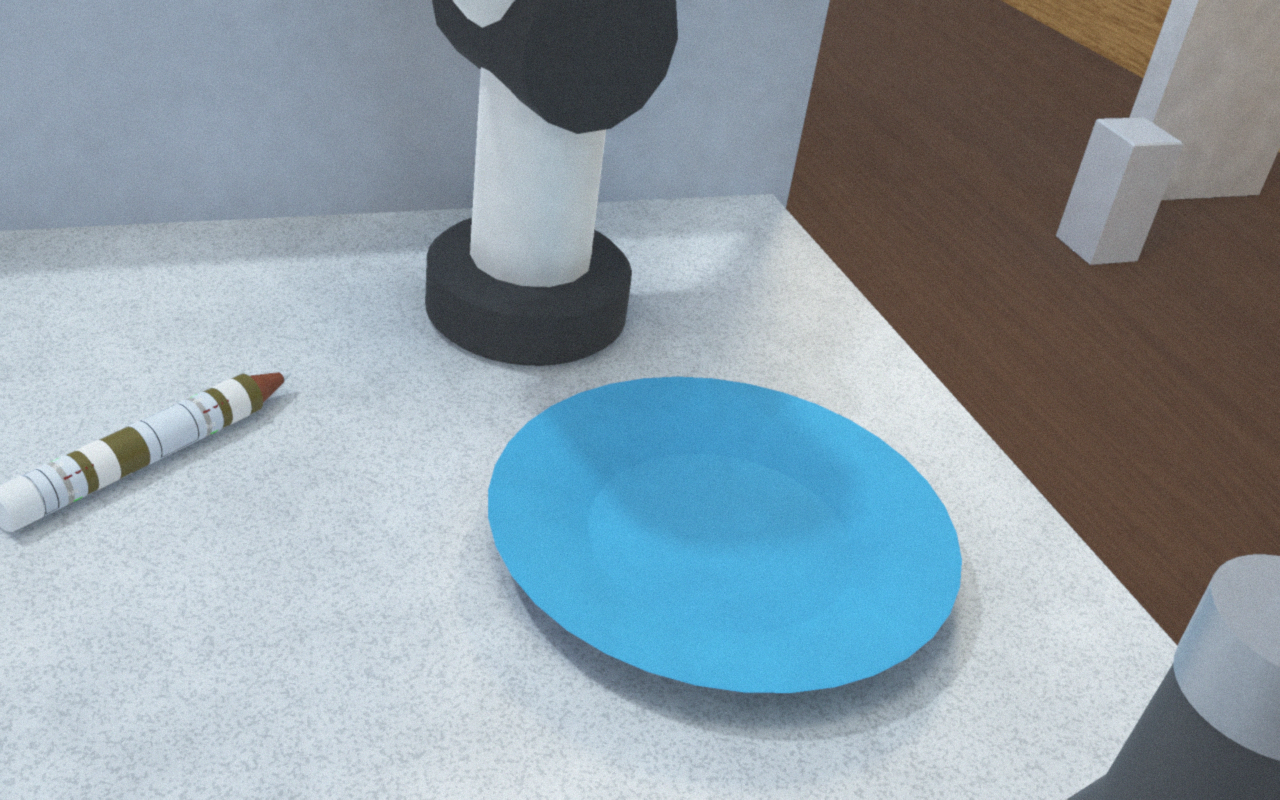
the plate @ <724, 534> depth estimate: 21.9 in.
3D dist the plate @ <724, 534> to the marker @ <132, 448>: 9.8 in.
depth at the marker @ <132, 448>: 21.1 in.
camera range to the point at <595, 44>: 22.2 in.
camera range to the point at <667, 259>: 29.8 in.
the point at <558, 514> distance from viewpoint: 21.5 in.
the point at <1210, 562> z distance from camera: 75.8 in.
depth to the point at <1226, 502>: 80.9 in.
